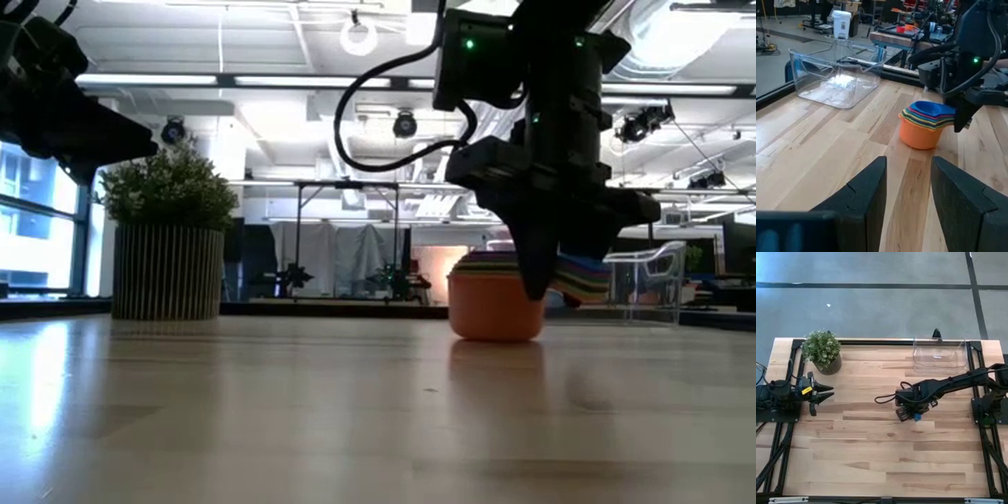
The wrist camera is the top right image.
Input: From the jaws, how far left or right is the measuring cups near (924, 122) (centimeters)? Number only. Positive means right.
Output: 4.5
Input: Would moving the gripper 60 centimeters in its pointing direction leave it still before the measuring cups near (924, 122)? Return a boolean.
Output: false
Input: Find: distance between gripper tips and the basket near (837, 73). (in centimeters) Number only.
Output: 42.5
